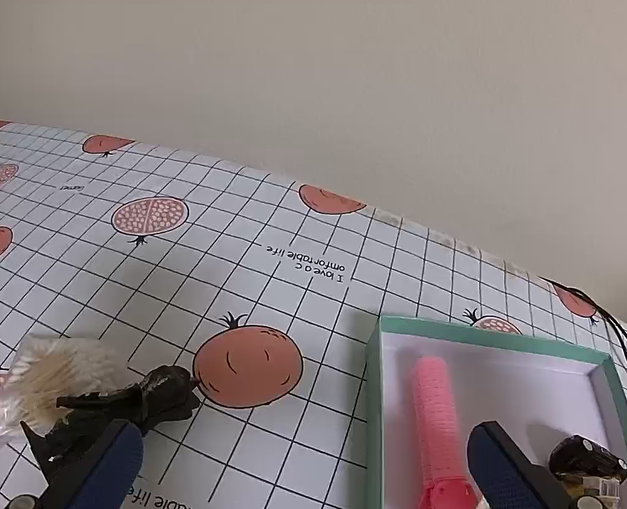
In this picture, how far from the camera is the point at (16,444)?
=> 16.0 centimetres.
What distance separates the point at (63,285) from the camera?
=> 25.7 centimetres.
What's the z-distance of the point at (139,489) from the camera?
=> 16.4 centimetres.
